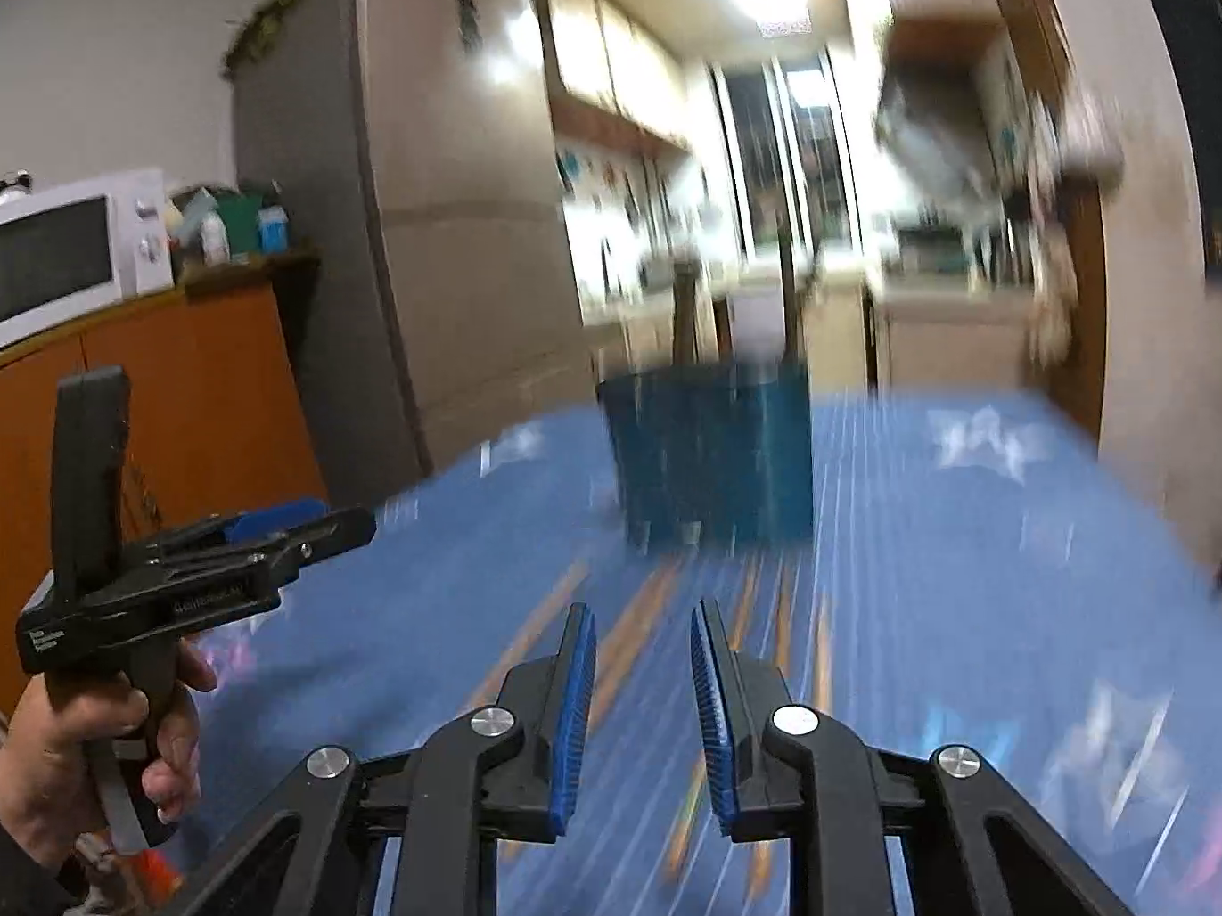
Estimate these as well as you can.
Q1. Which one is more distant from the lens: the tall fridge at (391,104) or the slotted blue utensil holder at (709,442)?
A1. the tall fridge

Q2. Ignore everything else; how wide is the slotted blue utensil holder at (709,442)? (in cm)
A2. 13.7 centimeters

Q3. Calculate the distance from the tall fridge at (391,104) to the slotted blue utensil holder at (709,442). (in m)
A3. 0.866 meters

